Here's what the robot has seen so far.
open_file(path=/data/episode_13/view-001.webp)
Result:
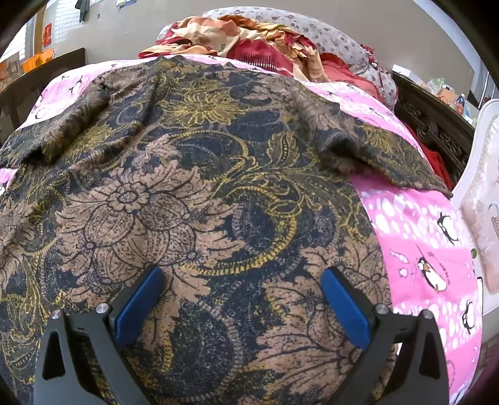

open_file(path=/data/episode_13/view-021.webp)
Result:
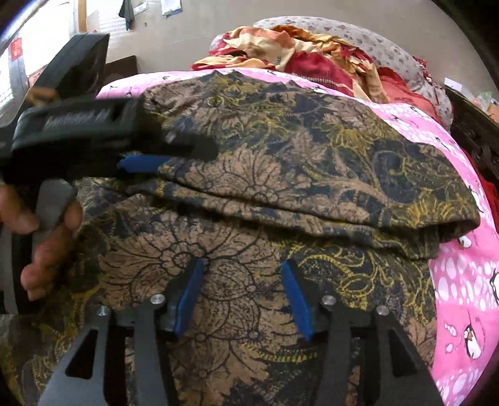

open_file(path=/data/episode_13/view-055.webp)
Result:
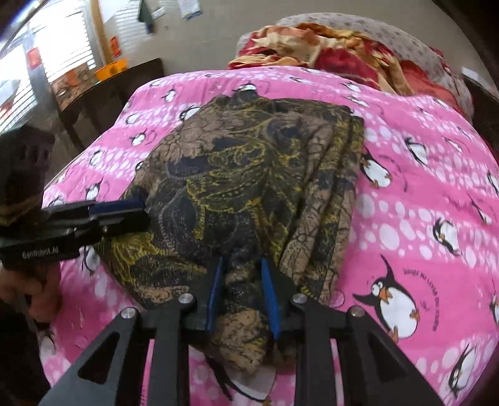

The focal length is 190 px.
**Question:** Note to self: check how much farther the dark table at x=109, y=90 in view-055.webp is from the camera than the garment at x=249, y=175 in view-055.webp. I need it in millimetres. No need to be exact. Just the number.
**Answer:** 875

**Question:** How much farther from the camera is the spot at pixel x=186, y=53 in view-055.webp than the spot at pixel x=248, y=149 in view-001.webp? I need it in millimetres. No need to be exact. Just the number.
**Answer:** 925

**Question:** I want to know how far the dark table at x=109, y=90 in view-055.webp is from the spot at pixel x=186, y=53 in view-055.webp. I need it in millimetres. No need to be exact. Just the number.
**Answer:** 698

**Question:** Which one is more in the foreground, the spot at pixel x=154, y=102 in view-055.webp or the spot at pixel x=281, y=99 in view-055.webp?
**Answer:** spot at pixel x=281, y=99 in view-055.webp

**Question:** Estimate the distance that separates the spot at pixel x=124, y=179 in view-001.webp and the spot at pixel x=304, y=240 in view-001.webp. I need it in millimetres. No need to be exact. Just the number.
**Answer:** 160

